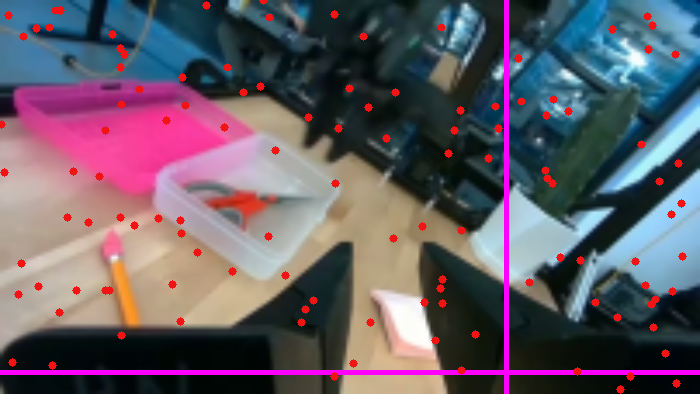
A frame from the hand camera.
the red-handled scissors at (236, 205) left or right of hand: left
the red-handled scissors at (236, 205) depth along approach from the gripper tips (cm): 25.0
